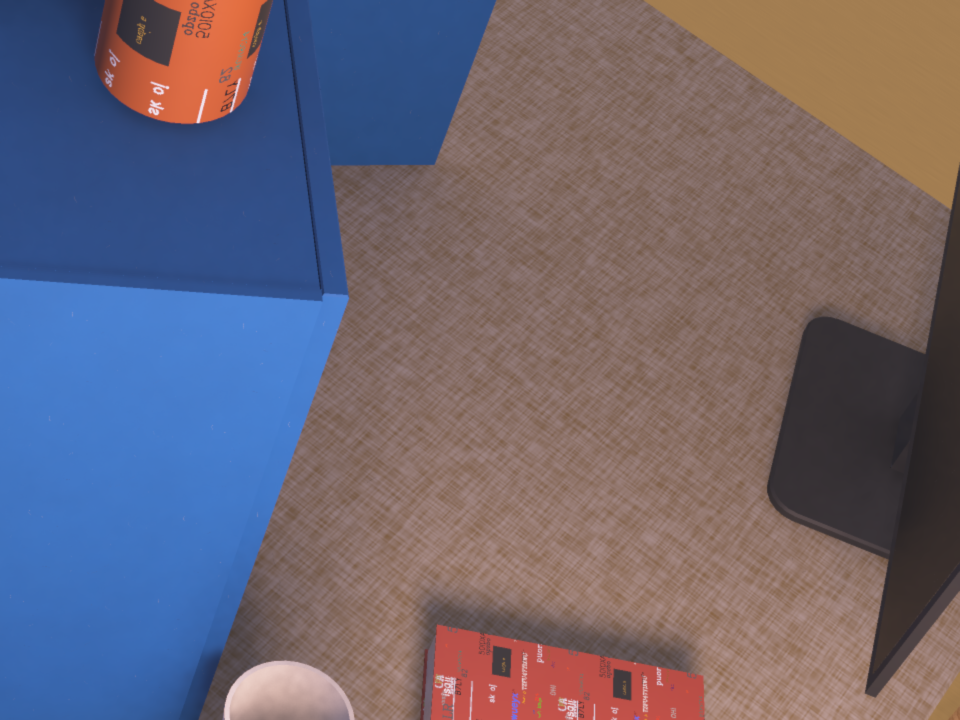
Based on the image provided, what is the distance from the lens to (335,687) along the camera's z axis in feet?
4.497

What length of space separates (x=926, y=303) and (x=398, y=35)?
0.520 m

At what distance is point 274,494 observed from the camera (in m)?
1.269

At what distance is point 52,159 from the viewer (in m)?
1.144

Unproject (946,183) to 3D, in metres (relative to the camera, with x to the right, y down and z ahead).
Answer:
(0.658, -0.249, 3.176)

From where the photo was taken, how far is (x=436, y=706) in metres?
1.479

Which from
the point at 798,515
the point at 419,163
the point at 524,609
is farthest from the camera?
the point at 419,163

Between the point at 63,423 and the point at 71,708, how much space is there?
0.298 metres

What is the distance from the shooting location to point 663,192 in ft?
6.236

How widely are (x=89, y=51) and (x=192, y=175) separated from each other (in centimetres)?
9.8

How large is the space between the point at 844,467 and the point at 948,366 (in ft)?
0.437

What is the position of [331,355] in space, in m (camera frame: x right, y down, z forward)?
(-0.111, -0.003, 1.686)

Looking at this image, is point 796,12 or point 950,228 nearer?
point 950,228

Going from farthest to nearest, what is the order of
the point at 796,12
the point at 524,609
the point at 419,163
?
the point at 796,12, the point at 419,163, the point at 524,609

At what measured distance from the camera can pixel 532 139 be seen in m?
1.897

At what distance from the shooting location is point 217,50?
114.2cm

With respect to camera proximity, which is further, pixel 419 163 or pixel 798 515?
pixel 419 163

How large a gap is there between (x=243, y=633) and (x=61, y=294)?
0.466m

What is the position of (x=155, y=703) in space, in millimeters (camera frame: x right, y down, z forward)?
(-205, 217, 1422)

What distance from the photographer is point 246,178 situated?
1.173m

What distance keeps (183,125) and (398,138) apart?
62.7 cm

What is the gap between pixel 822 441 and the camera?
5.761ft

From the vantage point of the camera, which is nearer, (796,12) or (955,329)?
(955,329)
